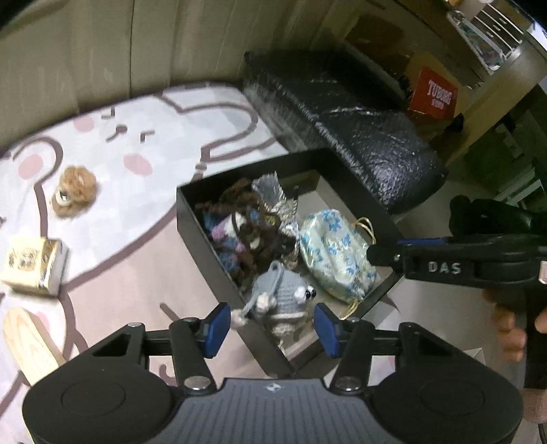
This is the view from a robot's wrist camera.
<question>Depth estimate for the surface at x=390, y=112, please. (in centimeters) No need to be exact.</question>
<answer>~37 cm</answer>
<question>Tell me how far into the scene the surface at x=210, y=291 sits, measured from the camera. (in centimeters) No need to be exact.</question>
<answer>~24 cm</answer>
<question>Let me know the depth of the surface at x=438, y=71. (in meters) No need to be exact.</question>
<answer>~0.46 m</answer>
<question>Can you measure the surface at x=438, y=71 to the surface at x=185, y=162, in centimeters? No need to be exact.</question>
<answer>~70 cm</answer>
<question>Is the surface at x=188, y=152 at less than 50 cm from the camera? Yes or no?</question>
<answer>yes</answer>
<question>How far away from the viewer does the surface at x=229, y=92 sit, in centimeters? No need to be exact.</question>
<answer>~38 cm</answer>
